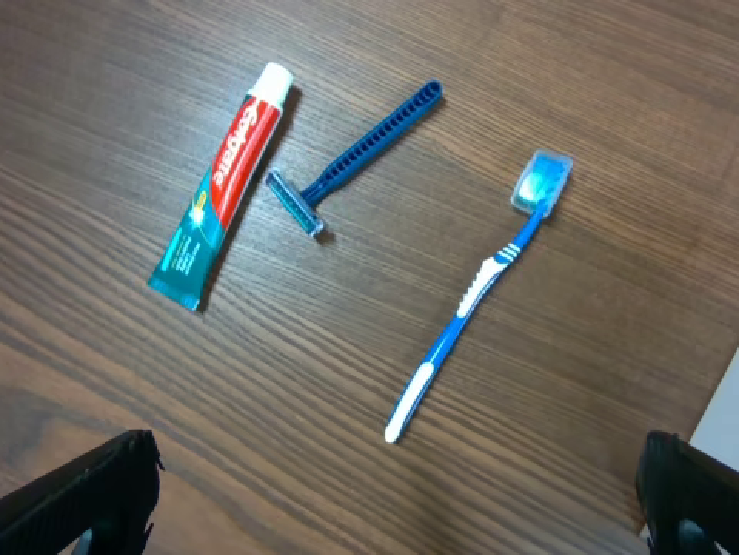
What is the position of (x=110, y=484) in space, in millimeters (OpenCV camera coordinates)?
(-42, 33, 83)

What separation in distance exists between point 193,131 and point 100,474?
0.26 metres

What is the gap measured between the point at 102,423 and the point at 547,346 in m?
0.26

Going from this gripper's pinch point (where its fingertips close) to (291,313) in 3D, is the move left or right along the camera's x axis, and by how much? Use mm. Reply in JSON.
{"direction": "left", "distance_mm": 49}

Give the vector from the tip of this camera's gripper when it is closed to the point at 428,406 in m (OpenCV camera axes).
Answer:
(0.029, 0.039, 0.186)

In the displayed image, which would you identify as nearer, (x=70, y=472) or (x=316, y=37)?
(x=70, y=472)

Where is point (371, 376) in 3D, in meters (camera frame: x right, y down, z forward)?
(0.002, 0.056, 0.284)

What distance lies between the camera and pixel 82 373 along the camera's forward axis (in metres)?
0.30

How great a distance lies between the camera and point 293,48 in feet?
0.99

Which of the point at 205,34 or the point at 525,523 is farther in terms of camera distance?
the point at 205,34

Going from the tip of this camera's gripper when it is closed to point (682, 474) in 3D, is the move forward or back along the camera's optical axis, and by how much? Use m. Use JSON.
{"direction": "back", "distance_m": 0.018}

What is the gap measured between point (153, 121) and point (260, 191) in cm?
7.9

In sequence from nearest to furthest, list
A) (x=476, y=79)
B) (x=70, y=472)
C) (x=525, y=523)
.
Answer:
(x=70, y=472)
(x=525, y=523)
(x=476, y=79)

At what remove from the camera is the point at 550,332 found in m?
0.28

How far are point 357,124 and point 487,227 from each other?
97mm

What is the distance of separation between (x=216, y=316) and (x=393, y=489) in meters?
0.14

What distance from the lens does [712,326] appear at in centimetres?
27.3

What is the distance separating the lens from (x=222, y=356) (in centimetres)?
29.1

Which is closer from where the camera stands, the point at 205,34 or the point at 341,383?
the point at 341,383

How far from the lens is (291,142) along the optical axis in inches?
11.74

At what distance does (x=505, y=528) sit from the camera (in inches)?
10.75

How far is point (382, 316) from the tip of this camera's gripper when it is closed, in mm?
192

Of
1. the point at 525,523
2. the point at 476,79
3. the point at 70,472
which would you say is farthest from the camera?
the point at 476,79

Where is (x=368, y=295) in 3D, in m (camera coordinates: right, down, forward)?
(0.000, 0.010, 0.288)

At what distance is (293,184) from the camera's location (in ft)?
0.97

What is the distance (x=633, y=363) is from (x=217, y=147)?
0.891 ft

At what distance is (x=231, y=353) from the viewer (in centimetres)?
29.1
